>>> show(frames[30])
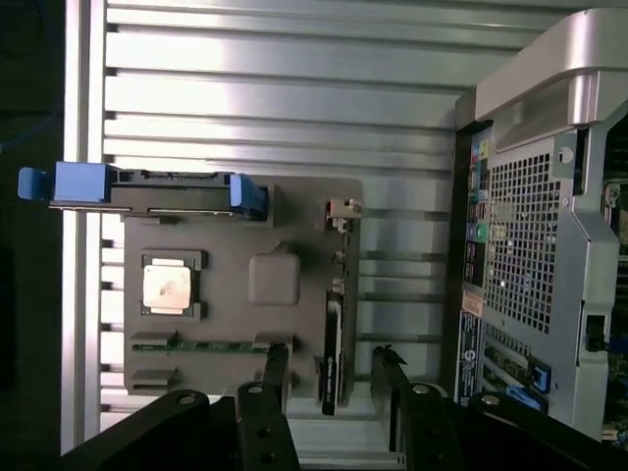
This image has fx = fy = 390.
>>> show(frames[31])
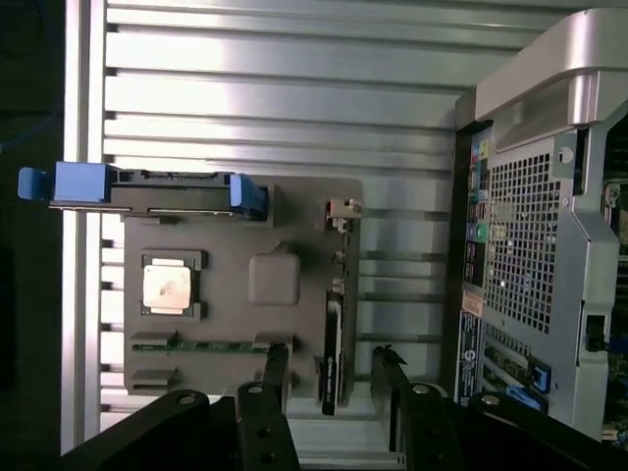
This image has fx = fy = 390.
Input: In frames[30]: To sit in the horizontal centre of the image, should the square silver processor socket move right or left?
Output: right
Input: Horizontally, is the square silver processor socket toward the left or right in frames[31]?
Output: left
